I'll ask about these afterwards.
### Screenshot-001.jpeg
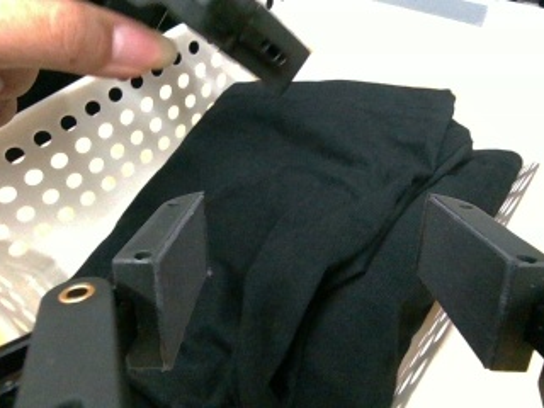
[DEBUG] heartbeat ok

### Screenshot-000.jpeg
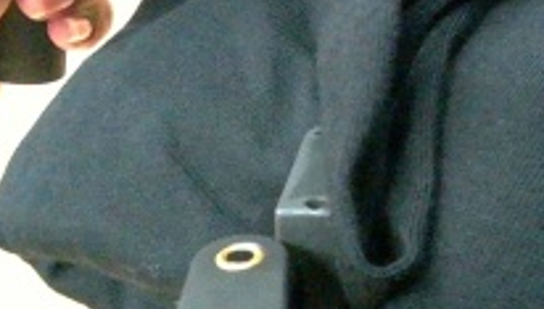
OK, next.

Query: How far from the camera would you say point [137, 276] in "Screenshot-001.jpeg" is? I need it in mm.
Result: ~69 millimeters
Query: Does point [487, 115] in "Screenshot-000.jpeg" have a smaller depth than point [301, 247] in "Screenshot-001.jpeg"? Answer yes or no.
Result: yes
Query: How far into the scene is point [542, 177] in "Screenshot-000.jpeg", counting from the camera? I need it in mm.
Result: ~65 millimeters
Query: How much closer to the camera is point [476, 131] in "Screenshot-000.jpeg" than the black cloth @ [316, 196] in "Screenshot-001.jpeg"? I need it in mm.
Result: 109 millimeters
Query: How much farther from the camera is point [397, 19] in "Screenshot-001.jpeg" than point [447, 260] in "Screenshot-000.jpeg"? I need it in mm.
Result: 181 millimeters
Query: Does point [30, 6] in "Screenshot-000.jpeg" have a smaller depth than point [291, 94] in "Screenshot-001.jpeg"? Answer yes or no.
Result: yes
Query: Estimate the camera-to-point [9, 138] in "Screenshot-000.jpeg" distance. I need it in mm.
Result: ~310 millimeters
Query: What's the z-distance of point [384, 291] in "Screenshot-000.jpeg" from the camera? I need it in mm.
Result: ~68 millimeters
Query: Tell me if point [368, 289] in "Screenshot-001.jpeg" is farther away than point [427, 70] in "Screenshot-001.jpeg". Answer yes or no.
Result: no
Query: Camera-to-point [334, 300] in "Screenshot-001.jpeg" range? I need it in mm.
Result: ~121 millimeters
